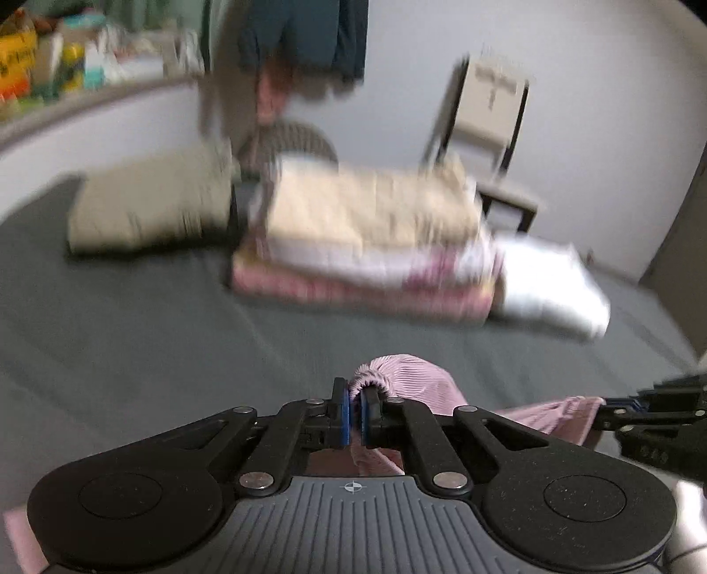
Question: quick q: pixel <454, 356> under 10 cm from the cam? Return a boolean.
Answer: false

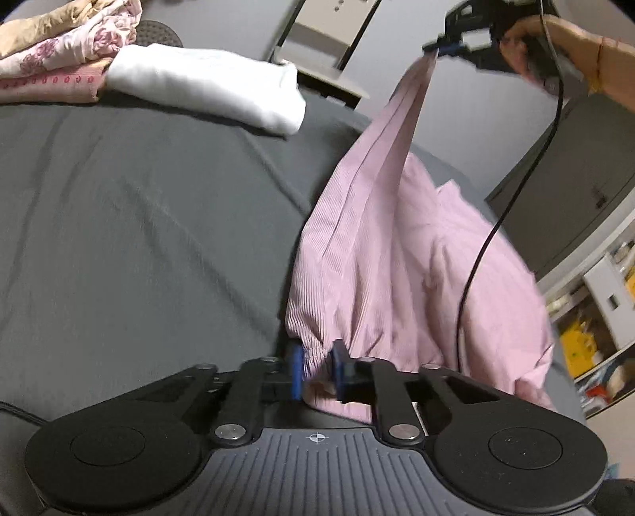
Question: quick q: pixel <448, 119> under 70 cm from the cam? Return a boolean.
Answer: false

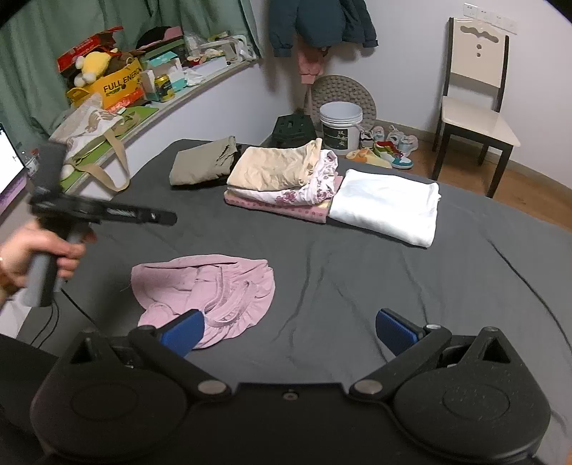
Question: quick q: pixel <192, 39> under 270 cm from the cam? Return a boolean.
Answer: true

